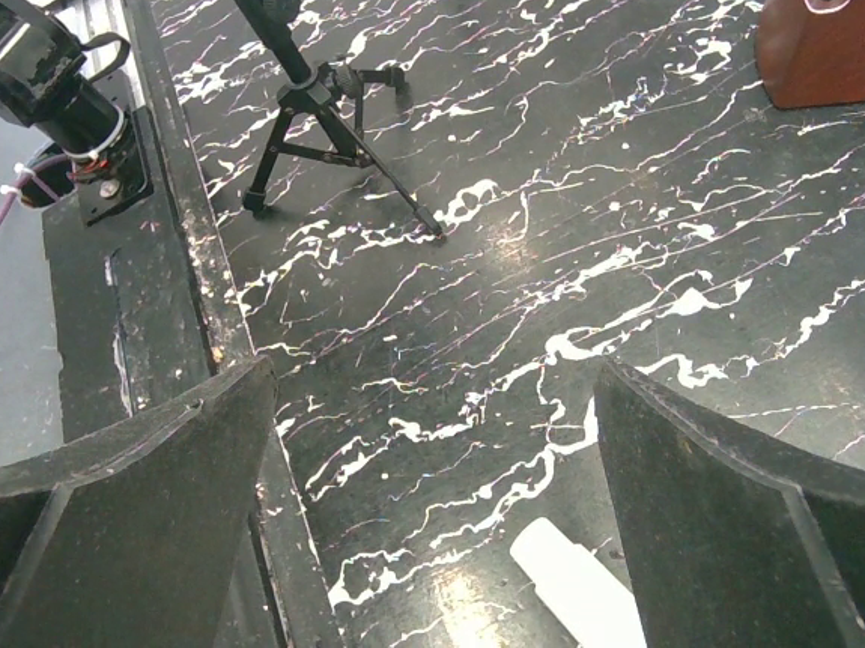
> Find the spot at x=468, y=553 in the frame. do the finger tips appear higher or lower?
Higher
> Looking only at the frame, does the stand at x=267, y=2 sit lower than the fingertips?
No
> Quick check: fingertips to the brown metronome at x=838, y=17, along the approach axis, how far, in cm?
Approximately 23.9 centimeters
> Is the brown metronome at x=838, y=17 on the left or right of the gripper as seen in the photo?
Right
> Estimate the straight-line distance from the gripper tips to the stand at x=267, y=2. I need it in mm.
Approximately 259 millimeters
